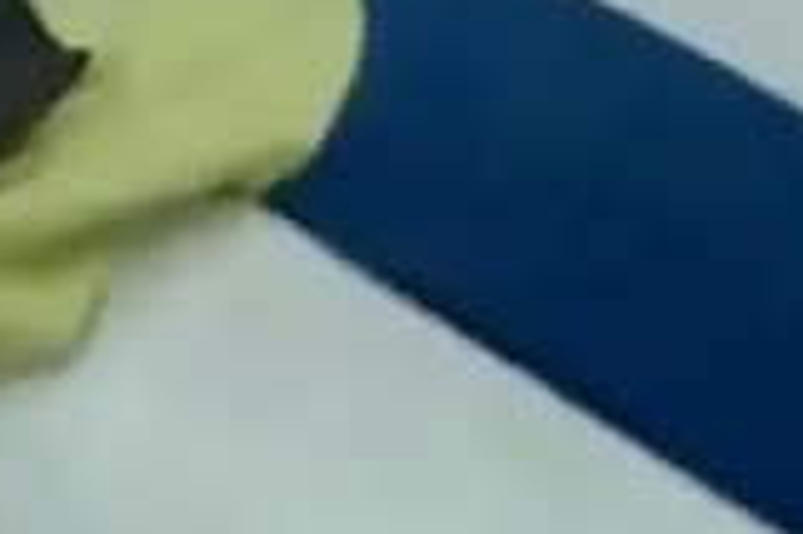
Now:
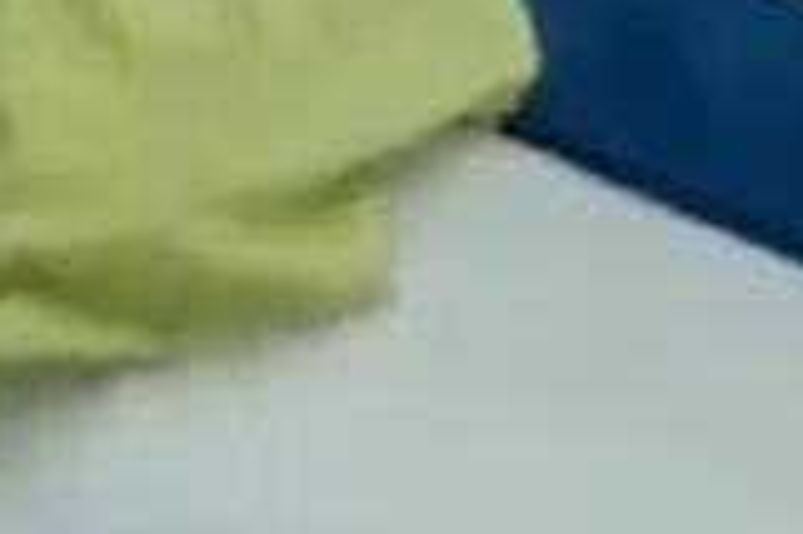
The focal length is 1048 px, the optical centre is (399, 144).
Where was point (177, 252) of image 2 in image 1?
out of view
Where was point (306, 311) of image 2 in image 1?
[7, 362]
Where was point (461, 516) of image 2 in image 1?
out of view
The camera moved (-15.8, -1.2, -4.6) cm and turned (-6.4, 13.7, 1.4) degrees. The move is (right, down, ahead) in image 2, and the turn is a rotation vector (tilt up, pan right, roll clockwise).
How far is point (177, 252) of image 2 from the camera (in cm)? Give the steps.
Same point in image 1: out of view, so can't triangulate
Depth by eye ≈ 29.6 cm
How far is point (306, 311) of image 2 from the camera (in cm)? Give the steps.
Same point in image 1: (7, 362)
Lens distortion: too large to triangulate
Depth by eye ≈ 31.4 cm
